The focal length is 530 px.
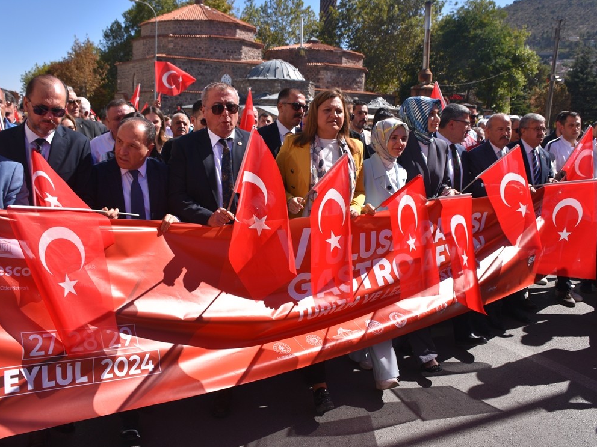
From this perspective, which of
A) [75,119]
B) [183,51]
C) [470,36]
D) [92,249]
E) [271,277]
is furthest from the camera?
[470,36]

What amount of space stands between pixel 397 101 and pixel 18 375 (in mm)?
59244

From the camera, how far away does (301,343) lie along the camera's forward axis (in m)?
3.71

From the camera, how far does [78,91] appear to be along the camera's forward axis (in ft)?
192

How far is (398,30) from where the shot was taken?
205 feet

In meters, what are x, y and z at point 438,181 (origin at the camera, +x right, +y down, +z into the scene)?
(1.30, -0.40, 4.95)

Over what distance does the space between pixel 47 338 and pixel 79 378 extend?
29 centimetres

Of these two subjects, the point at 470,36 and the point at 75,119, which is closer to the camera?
the point at 75,119

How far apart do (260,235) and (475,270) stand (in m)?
2.01

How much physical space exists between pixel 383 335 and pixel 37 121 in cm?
296

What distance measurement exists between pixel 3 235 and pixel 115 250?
1.96ft

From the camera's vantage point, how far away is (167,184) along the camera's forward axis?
386cm

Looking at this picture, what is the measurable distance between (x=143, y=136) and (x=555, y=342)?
14.0 ft

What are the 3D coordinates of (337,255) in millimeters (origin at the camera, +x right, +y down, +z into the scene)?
(274, 223, 3755)

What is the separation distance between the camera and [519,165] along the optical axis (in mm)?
4642

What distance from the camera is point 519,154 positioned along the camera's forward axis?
4590mm

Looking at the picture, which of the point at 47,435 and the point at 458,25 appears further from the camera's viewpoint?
the point at 458,25

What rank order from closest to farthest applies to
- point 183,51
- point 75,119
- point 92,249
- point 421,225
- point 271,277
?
point 92,249 → point 271,277 → point 421,225 → point 75,119 → point 183,51

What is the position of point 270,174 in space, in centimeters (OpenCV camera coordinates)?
(-18, -32, 346)

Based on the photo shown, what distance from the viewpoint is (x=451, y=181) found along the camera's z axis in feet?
16.9

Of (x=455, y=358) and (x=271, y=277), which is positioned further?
(x=455, y=358)

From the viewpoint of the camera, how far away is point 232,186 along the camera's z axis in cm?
401

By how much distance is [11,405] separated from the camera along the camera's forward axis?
2.82m
